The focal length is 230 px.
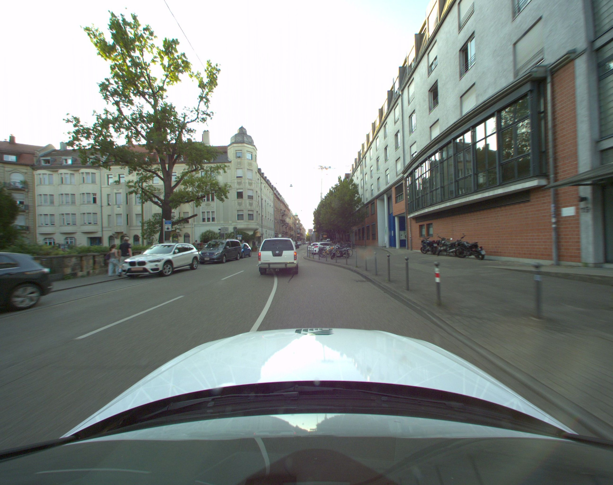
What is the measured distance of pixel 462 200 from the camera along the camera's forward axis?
1253 centimetres

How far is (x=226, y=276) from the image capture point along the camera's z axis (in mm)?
10704

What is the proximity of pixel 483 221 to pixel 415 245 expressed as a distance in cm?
842

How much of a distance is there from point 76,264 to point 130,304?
7595mm

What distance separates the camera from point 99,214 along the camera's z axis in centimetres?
4066

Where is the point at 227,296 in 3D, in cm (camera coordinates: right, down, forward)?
(-243, 160, 671)

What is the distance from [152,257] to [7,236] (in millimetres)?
10221

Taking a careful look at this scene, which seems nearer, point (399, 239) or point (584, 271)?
point (584, 271)

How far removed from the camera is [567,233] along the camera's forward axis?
8200mm

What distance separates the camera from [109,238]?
41.2 m

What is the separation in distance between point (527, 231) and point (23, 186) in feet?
221

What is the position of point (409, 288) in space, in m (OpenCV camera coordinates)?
(2.85, 1.34, 6.62)

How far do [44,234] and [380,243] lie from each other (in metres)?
57.9

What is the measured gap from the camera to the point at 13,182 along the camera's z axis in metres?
39.7

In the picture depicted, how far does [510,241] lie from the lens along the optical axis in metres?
10.6

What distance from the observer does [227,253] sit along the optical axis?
18.4 m

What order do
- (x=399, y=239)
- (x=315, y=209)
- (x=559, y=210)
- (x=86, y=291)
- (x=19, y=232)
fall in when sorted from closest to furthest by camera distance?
(x=86, y=291)
(x=559, y=210)
(x=19, y=232)
(x=399, y=239)
(x=315, y=209)

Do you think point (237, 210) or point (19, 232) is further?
point (237, 210)

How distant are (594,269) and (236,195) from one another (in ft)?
131

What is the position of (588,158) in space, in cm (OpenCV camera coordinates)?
(913, -268, 755)

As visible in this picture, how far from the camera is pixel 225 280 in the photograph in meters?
9.51

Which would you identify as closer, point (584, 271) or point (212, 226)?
point (584, 271)

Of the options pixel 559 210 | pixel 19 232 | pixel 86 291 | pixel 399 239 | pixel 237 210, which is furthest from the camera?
pixel 237 210
